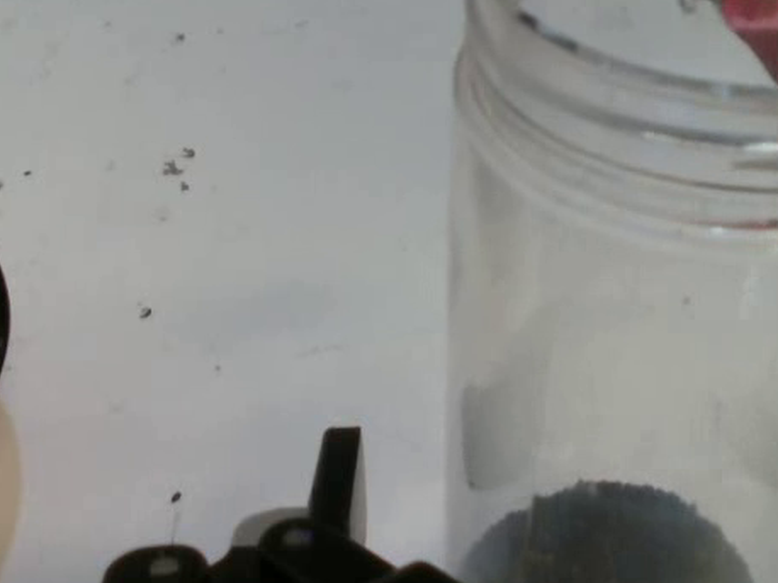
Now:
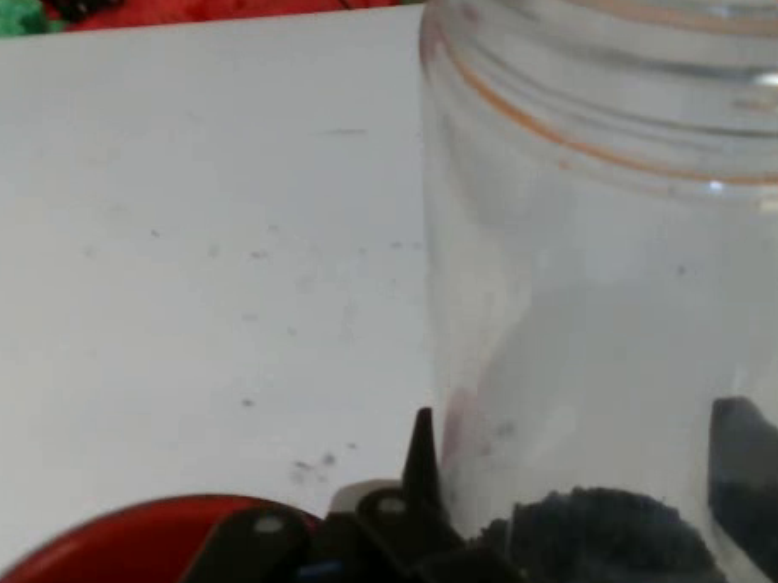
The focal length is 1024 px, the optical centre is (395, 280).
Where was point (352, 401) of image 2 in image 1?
[38, 135]
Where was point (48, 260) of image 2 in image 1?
out of view
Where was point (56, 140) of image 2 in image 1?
out of view
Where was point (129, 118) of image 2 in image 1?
out of view
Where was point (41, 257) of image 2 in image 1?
out of view
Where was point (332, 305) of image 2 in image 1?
[33, 45]
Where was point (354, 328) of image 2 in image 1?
[54, 67]
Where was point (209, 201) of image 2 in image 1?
out of view
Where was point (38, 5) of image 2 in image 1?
out of view
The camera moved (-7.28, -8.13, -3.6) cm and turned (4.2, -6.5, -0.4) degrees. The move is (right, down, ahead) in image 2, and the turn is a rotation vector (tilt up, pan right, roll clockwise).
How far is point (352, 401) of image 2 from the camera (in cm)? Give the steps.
In image 1: (38, 135)
Lens distortion: small
Corrected for the turn = (38, 135) rotated by (-4.2, 6.5, 0.4) degrees = (167, 212)
Shift in y = 212 - 401 = -189 px
Pixels from centre = 212 - 280 = -68 px
Depth = (focal length * move down - pixels from centre * move ahead) / shift = (1024 * (-8.13) - (-68) * (-3.6)) / (-189) = (-8325.12 - 244.8) / (-189) = -8569.92 / (-189) = 45.3 cm
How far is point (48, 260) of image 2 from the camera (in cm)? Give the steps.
In image 1: out of view, so can't triangulate
Depth ~ 55.8 cm
